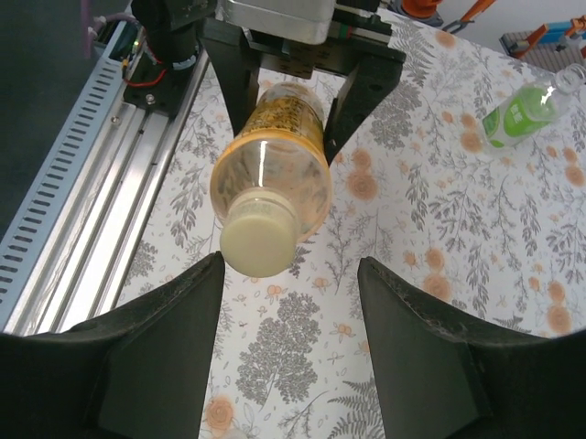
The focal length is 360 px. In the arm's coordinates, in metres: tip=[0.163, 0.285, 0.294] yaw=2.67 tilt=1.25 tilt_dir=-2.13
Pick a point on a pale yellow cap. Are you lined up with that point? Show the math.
Pale yellow cap: pixel (260, 240)
Where the gripper would land if lowered vertically: (290, 264)
Gap right in the picture ≈ -0.015 m
Gap up in the picture ≈ 0.005 m
Picture right, in the arm's axes = (cos(yaw), sin(yaw)) = (cos(2.67), sin(2.67)) = (-0.891, 0.454)
Picture up, in the arm's axes = (-sin(yaw), cos(yaw)) = (-0.454, -0.891)
Move = gap right × picture right + gap up × picture up = -0.015 × (-0.891, 0.454) + 0.005 × (-0.454, -0.891) = (0.011, -0.011) m
Goal = tip + move = (0.163, 0.285) + (0.011, -0.011) = (0.174, 0.274) m
Distance to move = √(0.011² + (-0.011)²) = 0.016 m
Lined up (within 0.02 m)? 0.016 < 0.02, so yes
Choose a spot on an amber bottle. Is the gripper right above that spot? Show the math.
Amber bottle: pixel (275, 155)
Where the gripper would land if lowered vertically: (290, 264)
Gap right in the picture ≈ -0.008 m
Gap up in the picture ≈ 0.050 m
Picture right, in the arm's axes = (cos(yaw), sin(yaw)) = (cos(2.67), sin(2.67)) = (-0.891, 0.454)
Picture up, in the arm's axes = (-sin(yaw), cos(yaw)) = (-0.454, -0.891)
Move = gap right × picture right + gap up × picture up = -0.008 × (-0.891, 0.454) + 0.050 × (-0.454, -0.891) = (-0.016, -0.048) m
Goal = tip + move = (0.163, 0.285) + (-0.016, -0.048) = (0.147, 0.237) m
Distance to move = √((-0.016)² + (-0.048)²) = 0.051 m
Lined up (within 0.02 m)? 0.051 ≥ 0.02, so no
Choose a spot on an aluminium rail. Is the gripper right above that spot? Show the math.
Aluminium rail: pixel (82, 210)
Where the gripper would land if lowered vertically: (290, 264)
Gap right in the picture ≈ -0.177 m
Gap up in the picture ≈ 0.120 m
Picture right, in the arm's axes = (cos(yaw), sin(yaw)) = (cos(2.67), sin(2.67)) = (-0.891, 0.454)
Picture up, in the arm's axes = (-sin(yaw), cos(yaw)) = (-0.454, -0.891)
Move = gap right × picture right + gap up × picture up = -0.177 × (-0.891, 0.454) + 0.120 × (-0.454, -0.891) = (0.103, -0.187) m
Goal = tip + move = (0.163, 0.285) + (0.103, -0.187) = (0.266, 0.098) m
Distance to move = √(0.103² + (-0.187)²) = 0.213 m
Lined up (within 0.02 m)? 0.213 ≥ 0.02, so no
